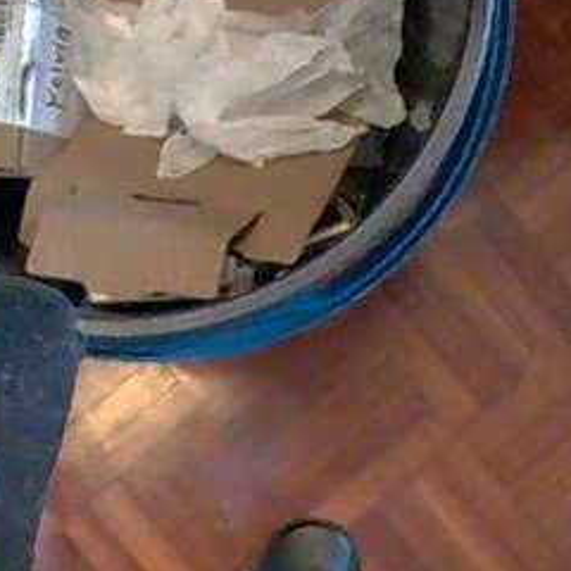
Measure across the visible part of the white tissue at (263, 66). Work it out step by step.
Physical size ≈ 17.2 cm
Edges: (74, 63), (393, 69)
Size in pixels = sqrt((393 - 74)^2 + (69 - 63)^2) = 319 px
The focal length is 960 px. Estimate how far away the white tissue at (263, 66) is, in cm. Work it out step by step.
Distance = focal length * physical size / size in pixels = 960 * 17.2 / 319 = 51.8 cm
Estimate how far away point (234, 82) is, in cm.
47.4
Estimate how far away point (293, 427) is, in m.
0.64
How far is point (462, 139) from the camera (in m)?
0.41
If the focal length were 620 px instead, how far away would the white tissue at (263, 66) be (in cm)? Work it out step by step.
Distance = focal length * physical size / size in pixels = 620 * 17.2 / 319 = 33.4 cm
